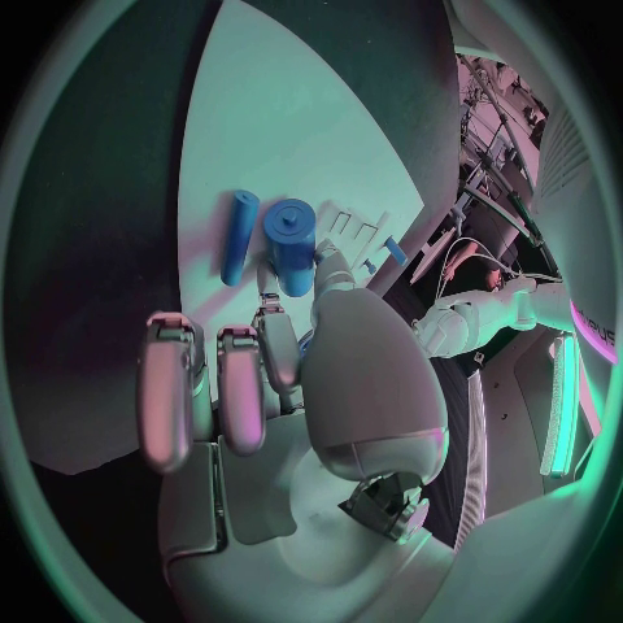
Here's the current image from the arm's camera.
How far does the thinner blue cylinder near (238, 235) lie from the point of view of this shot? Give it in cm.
That's 9.1 cm.
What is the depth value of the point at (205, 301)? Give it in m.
I'd say 0.126 m.
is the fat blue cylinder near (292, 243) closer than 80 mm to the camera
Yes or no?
no
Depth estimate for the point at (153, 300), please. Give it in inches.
I'd say 3.7 in.
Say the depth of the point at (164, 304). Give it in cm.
10.2 cm.
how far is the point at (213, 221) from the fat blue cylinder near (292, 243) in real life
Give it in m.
0.049 m or so.
